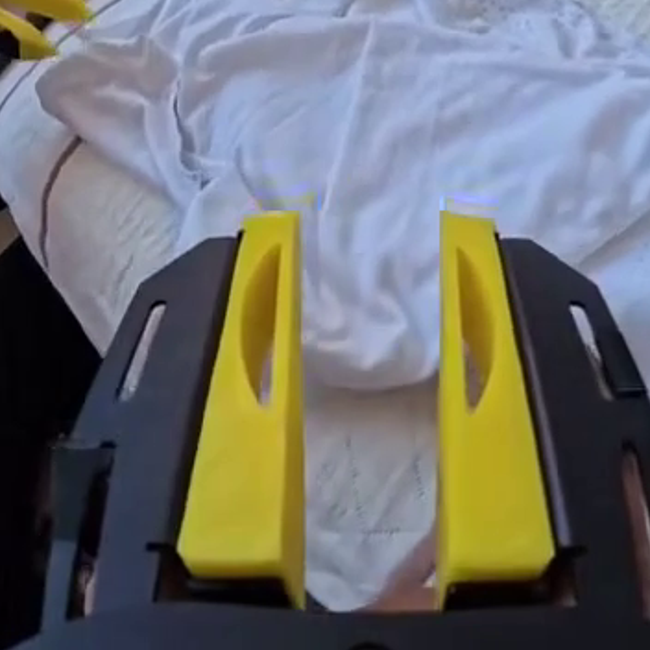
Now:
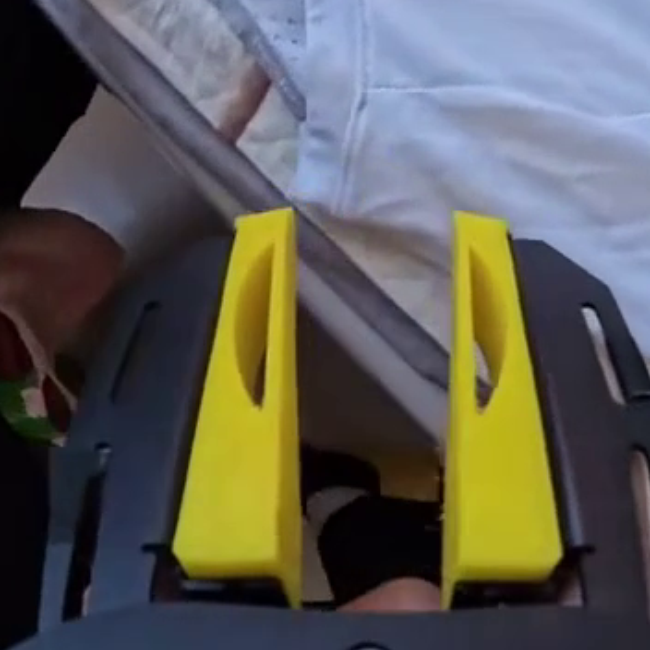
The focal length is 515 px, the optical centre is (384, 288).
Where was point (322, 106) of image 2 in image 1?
hidden
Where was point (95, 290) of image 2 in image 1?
hidden
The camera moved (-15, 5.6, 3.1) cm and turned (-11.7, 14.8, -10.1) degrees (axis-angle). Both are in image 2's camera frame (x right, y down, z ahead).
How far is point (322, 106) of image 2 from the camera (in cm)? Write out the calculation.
Match in image 1: hidden, so can't triangulate
Depth: about 18.1 cm
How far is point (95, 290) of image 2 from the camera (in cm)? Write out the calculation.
Match in image 1: hidden, so can't triangulate
Depth: about 43.2 cm
